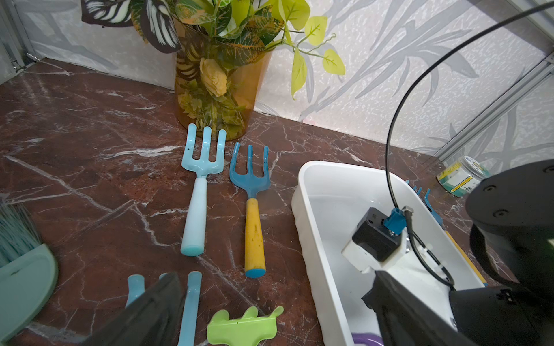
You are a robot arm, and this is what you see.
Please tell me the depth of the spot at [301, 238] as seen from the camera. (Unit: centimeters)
approximately 28.6 centimeters

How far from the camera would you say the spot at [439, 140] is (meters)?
approximately 0.724 meters

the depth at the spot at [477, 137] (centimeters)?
approximately 67.8 centimeters

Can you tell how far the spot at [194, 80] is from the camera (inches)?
approximately 12.2 inches

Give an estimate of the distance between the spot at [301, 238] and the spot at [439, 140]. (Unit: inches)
approximately 29.5 inches

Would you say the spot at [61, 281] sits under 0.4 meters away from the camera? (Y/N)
Y

